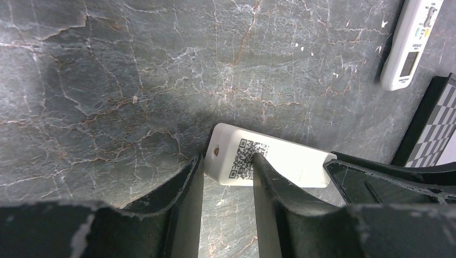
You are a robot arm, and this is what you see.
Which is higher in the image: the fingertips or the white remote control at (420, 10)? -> The white remote control at (420, 10) is higher in the image.
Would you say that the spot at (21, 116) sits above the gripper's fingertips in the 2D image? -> Yes.
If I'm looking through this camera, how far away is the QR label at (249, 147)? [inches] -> Around 5.6 inches.
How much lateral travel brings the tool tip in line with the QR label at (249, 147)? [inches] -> 0.5 inches right, roughly.
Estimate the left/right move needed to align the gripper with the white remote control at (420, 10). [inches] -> Should be 7.0 inches right.
